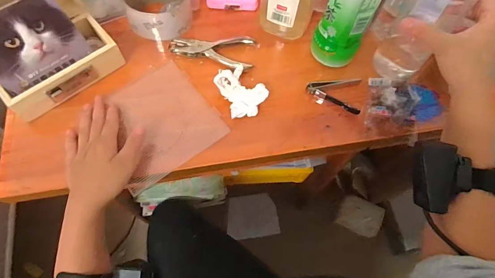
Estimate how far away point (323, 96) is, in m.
0.435
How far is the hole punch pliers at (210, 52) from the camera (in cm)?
45.9
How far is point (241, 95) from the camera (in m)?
0.412
